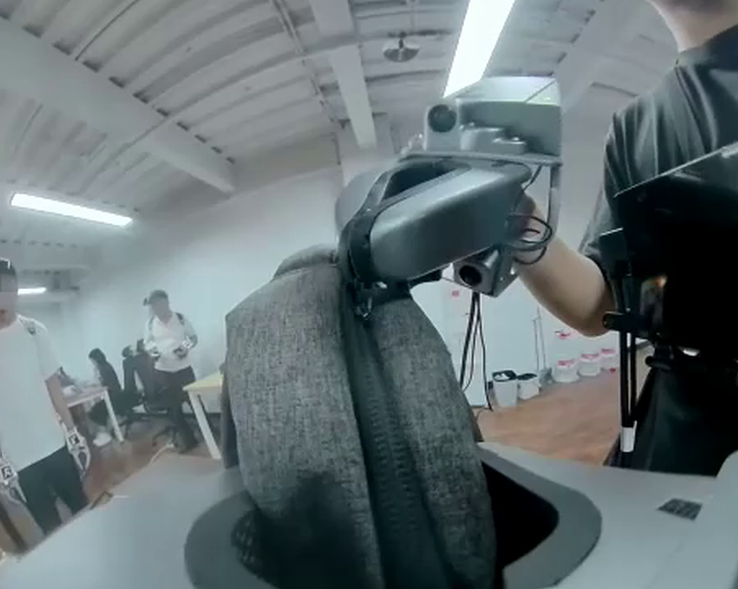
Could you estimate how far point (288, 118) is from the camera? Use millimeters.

2124 millimeters

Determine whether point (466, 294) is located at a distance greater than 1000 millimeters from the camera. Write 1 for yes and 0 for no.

1

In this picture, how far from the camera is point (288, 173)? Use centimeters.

257.0 centimeters

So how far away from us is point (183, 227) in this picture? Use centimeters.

275.0 centimeters

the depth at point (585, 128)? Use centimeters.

213.0 centimeters

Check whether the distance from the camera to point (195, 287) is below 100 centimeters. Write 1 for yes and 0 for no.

0

